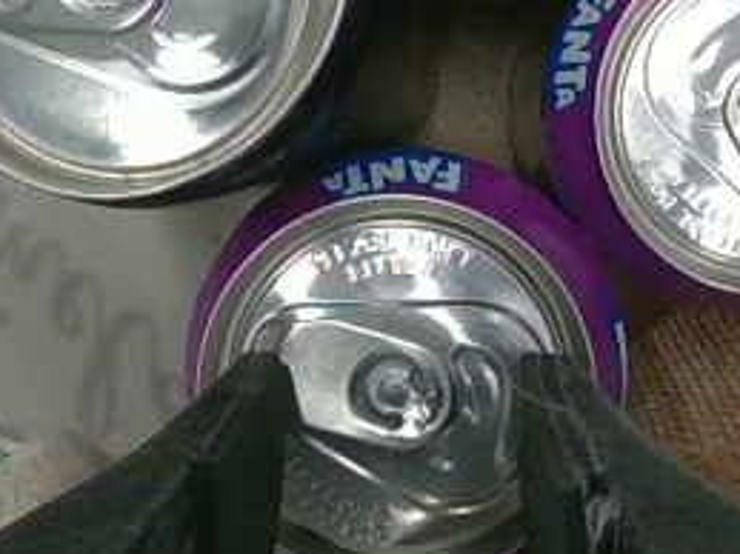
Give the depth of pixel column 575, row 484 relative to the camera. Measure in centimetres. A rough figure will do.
~10 centimetres.
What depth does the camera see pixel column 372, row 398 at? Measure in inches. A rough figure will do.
~6 inches.
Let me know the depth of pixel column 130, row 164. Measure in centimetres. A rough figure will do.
~13 centimetres.
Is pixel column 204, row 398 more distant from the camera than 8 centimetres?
Yes.
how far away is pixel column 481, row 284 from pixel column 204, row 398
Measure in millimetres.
~43 millimetres.
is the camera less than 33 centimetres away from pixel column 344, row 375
Yes.
